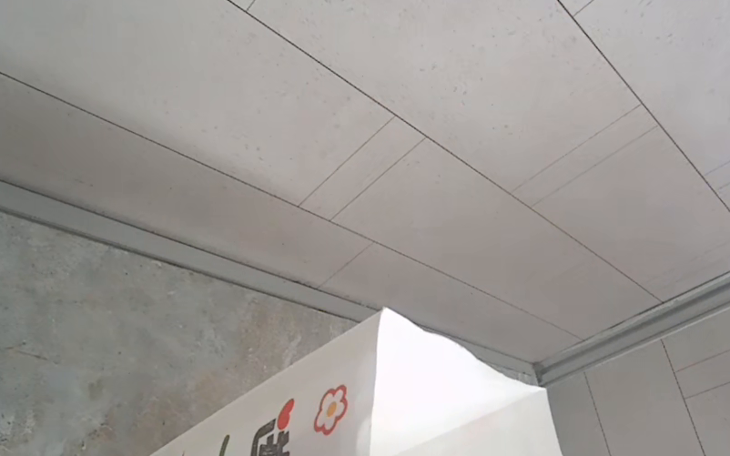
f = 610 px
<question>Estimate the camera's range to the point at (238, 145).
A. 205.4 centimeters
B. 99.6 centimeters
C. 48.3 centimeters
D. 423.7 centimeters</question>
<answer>C.</answer>
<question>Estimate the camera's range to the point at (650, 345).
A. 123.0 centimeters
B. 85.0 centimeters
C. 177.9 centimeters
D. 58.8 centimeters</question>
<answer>B.</answer>
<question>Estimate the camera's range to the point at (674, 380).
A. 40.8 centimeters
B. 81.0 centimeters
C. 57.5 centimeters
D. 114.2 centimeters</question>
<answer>B.</answer>
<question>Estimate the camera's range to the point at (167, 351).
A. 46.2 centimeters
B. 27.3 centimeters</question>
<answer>A.</answer>
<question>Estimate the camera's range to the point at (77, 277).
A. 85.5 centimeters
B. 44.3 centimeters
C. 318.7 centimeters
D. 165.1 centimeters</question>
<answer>B.</answer>
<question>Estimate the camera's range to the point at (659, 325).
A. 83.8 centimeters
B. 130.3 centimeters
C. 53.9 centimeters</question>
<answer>A.</answer>
